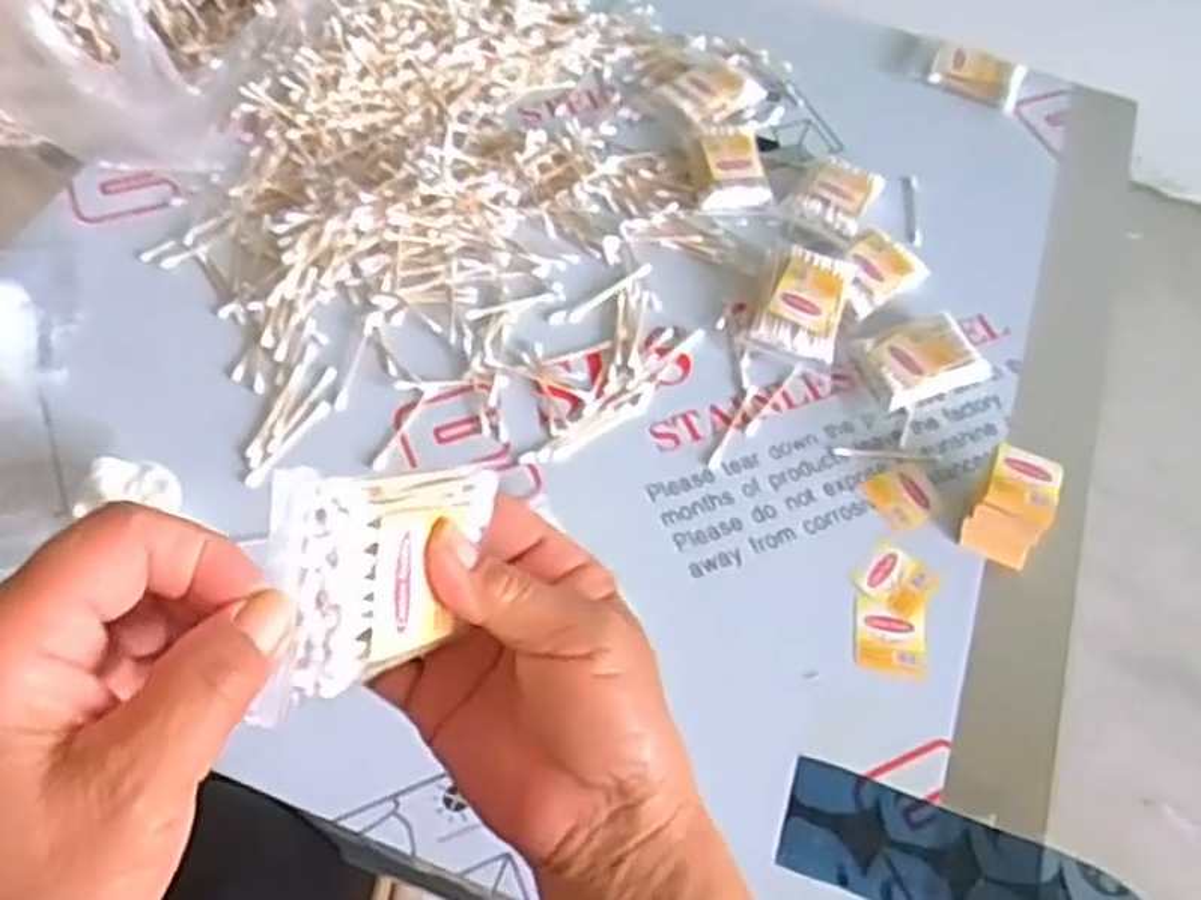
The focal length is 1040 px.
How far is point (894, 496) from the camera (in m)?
0.647
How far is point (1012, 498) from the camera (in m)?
0.613
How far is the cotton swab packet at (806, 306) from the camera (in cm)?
71.2
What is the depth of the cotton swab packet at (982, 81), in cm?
88.0
